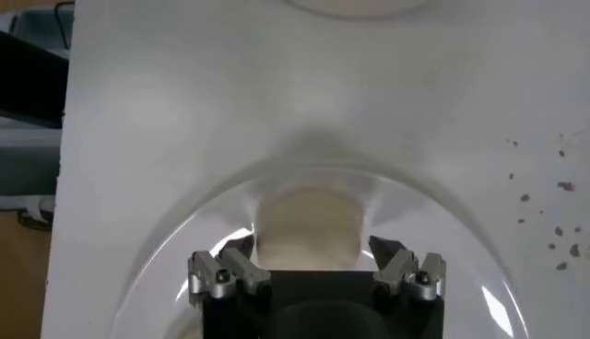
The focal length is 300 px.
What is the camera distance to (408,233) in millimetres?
251

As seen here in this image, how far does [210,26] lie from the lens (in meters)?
0.28

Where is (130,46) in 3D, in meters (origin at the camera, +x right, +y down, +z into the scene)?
(-0.154, -0.114, 0.274)

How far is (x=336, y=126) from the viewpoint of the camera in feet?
0.89

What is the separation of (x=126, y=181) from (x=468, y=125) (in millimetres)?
307

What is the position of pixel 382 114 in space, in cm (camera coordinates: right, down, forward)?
(7.6, -5.1, 27.3)

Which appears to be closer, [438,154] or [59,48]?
[438,154]

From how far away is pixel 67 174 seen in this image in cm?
25.5

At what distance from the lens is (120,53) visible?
0.27 m

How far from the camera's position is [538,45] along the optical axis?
28.9 cm

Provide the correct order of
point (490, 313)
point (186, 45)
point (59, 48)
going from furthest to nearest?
point (59, 48) → point (186, 45) → point (490, 313)

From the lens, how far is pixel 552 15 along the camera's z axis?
0.29 m

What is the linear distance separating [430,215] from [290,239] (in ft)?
0.38

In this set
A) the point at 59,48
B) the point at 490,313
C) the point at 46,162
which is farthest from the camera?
the point at 59,48

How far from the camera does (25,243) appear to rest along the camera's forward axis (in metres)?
0.95

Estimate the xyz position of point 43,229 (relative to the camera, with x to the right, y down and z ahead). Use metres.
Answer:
(-0.805, 0.187, 0.945)

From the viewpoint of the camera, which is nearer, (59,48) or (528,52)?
(528,52)

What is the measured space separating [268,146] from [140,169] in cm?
11.2

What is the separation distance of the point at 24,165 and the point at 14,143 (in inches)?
2.31

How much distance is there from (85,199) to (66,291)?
0.245ft

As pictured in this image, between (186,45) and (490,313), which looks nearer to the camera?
(490,313)

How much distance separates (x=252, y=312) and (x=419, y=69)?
254 mm

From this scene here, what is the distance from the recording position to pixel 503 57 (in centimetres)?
28.6
